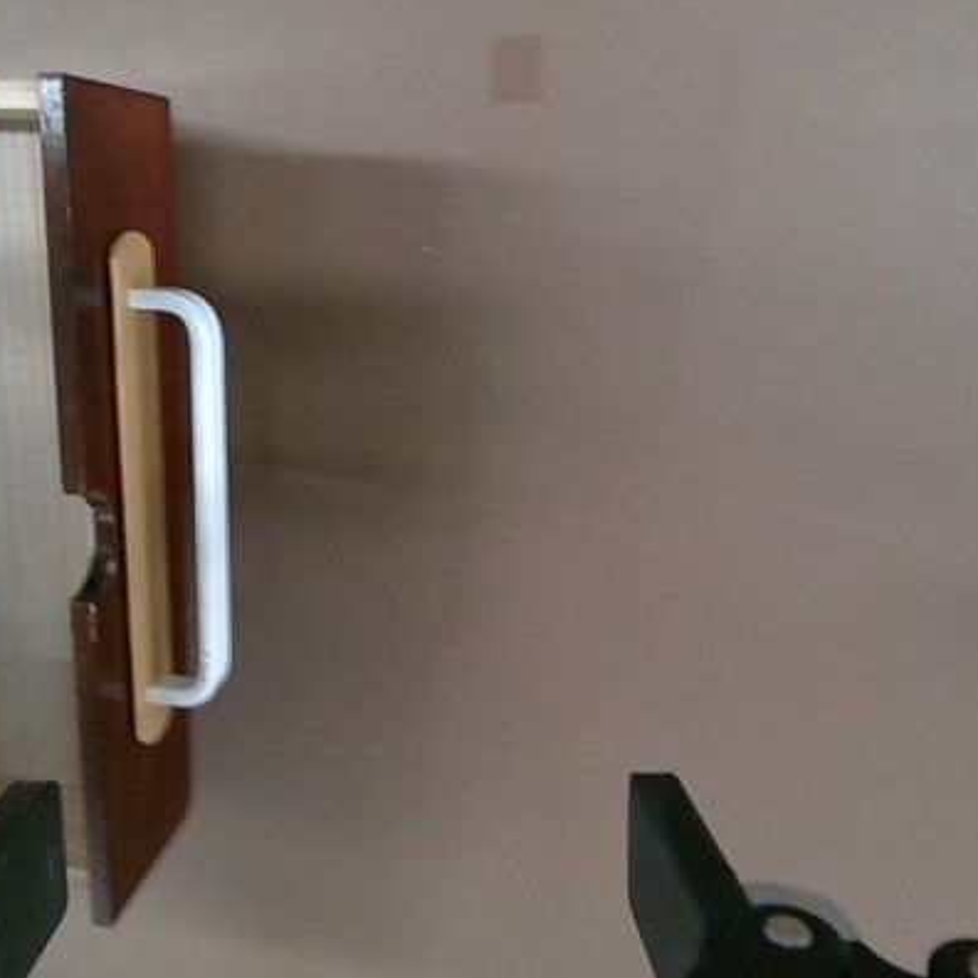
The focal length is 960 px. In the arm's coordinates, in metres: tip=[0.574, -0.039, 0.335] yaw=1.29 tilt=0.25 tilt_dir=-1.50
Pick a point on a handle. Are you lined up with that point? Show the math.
Handle: pixel (208, 500)
Spot straight below the gripper: (538, 380)
Gap right in the picture ≈ -0.110 m
Gap up in the picture ≈ -0.021 m
Picture right, in the arm's axes = (cos(yaw), sin(yaw)) = (cos(1.29), sin(1.29)) = (0.277, 0.961)
Picture up, in the arm's axes = (-sin(yaw), cos(yaw)) = (-0.961, 0.277)
Move = gap right × picture right + gap up × picture up = -0.110 × (0.277, 0.961) + (-0.021) × (-0.961, 0.277) = (-0.010, -0.112) m
Target = tip + move = (0.574, -0.039) + (-0.010, -0.112) = (0.564, -0.151) m
Length of the move = √((-0.010)² + (-0.112)²) = 0.112 m
Lined up (within 0.02 m)? 0.112 ≥ 0.02, so no
